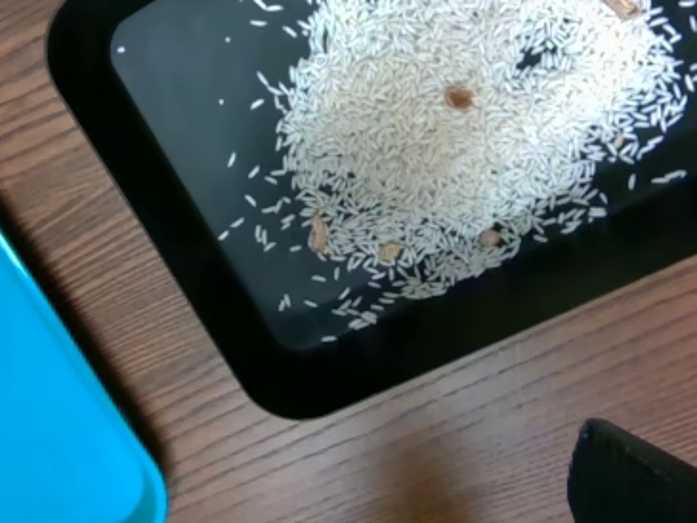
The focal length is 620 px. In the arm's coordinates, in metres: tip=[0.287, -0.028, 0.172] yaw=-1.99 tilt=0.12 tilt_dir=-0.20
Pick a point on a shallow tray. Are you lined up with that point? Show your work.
Shallow tray: pixel (144, 92)
Spot straight below the gripper: (286, 178)
Error right in the picture ≈ -0.060 m
Error up in the picture ≈ 0.037 m
Picture right, in the arm's axes = (cos(yaw), sin(yaw)) = (cos(-1.99), sin(-1.99)) = (-0.407, -0.913)
Picture up, in the arm's axes = (-sin(yaw), cos(yaw)) = (0.913, -0.407)
Move = error right · picture right + error up · picture up = -0.060 · (-0.407, -0.913) + 0.037 · (0.913, -0.407) = (0.058, 0.040) m
Target = tip + move = (0.287, -0.028) + (0.058, 0.040) = (0.345, 0.012) m
Distance to move = √(0.058² + 0.040²) = 0.070 m
Lined up (within 0.02 m)? 0.070 ≥ 0.02, so no
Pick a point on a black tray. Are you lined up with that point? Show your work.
Black tray: pixel (300, 378)
Spot straight below the gripper: (286, 178)
Error right in the picture ≈ 0.007 m
Error up in the picture ≈ -0.092 m
Picture right, in the arm's axes = (cos(yaw), sin(yaw)) = (cos(-1.99), sin(-1.99)) = (-0.407, -0.913)
Picture up, in the arm's axes = (-sin(yaw), cos(yaw)) = (0.913, -0.407)
Move = error right · picture right + error up · picture up = 0.007 · (-0.407, -0.913) + (-0.092) · (0.913, -0.407) = (-0.087, 0.031) m
Target = tip + move = (0.287, -0.028) + (-0.087, 0.031) = (0.200, 0.003) m
Distance to move = √((-0.087)² + 0.031²) = 0.092 m
Lined up (within 0.02 m)? 0.092 ≥ 0.02, so no
